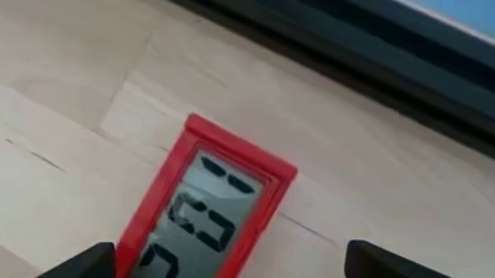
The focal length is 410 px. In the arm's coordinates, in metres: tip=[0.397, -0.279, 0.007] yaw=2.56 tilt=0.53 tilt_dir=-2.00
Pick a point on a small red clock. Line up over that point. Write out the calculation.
Small red clock: at (222, 181)
Spot straight below the gripper: (237, 260)
Offset right in the image ≈ -0.003 m
Offset up in the image ≈ 0.022 m
Image right, in the arm's axes = (cos(yaw), sin(yaw)) = (cos(2.56), sin(2.56)) = (-0.836, 0.549)
Image up, in the arm's axes = (-sin(yaw), cos(yaw)) = (-0.549, -0.836)
Move = offset right × image right + offset up × image up = -0.003 × (-0.836, 0.549) + 0.022 × (-0.549, -0.836) = (-0.010, -0.020) m
Target = tip + move = (0.397, -0.279) + (-0.010, -0.020) = (0.387, -0.299) m
Distance to move = √((-0.010)² + (-0.020)²) = 0.022 m
Lined up already (within 0.02 m)? 0.022 ≥ 0.02, so no
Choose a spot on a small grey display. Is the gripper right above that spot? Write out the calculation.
Small grey display: at (192, 237)
Spot straight below the gripper: (237, 260)
Offset right in the image ≈ -0.012 m
Offset up in the image ≈ 0.006 m
Image right, in the arm's axes = (cos(yaw), sin(yaw)) = (cos(2.56), sin(2.56)) = (-0.836, 0.549)
Image up, in the arm's axes = (-sin(yaw), cos(yaw)) = (-0.549, -0.836)
Move = offset right × image right + offset up × image up = -0.012 × (-0.836, 0.549) + 0.006 × (-0.549, -0.836) = (0.007, -0.012) m
Target = tip + move = (0.397, -0.279) + (0.007, -0.012) = (0.404, -0.291) m
Distance to move = √(0.007² + (-0.012)²) = 0.014 m
Lined up (within 0.02 m)? 0.014 < 0.02, so yes
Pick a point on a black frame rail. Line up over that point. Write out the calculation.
Black frame rail: at (461, 85)
Spot straight below the gripper: (237, 260)
Offset right in the image ≈ 0.067 m
Offset up in the image ≈ 0.050 m
Image right, in the arm's axes = (cos(yaw), sin(yaw)) = (cos(2.56), sin(2.56)) = (-0.836, 0.549)
Image up, in the arm's axes = (-sin(yaw), cos(yaw)) = (-0.549, -0.836)
Move = offset right × image right + offset up × image up = 0.067 × (-0.836, 0.549) + 0.050 × (-0.549, -0.836) = (-0.083, -0.005) m
Target = tip + move = (0.397, -0.279) + (-0.083, -0.005) = (0.314, -0.284) m
Distance to move = √((-0.083)² + (-0.005)²) = 0.083 m
Lined up already (within 0.02 m)? 0.083 ≥ 0.02, so no
